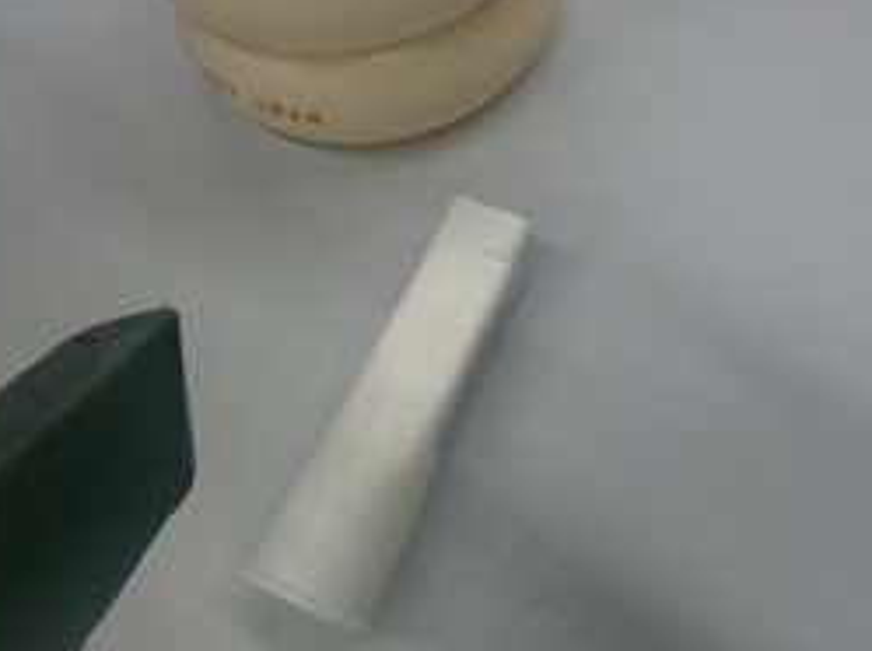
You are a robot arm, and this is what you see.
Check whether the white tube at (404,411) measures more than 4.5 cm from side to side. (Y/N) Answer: N
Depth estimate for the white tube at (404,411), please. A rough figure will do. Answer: 14 cm
